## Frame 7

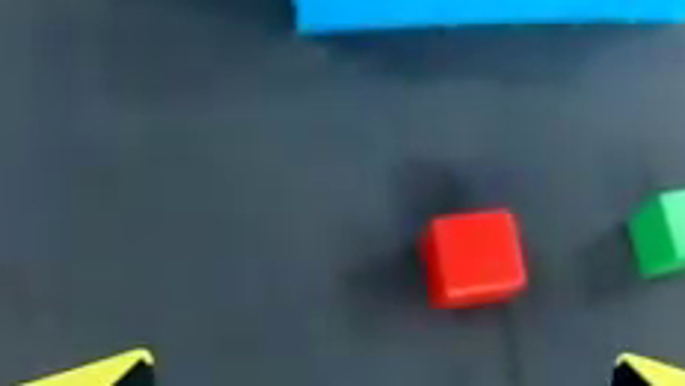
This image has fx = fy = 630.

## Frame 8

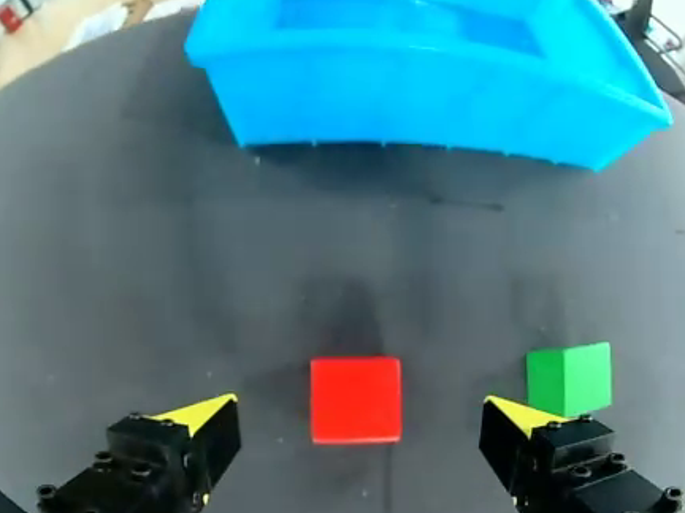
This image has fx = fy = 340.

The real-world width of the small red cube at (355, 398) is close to 1.2 inches.
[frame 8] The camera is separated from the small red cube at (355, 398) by 4.2 inches.
